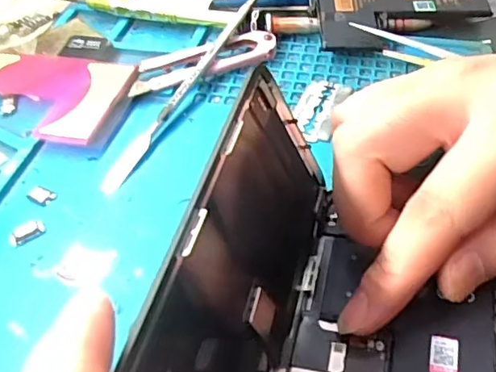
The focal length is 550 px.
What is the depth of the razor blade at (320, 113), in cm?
26.6
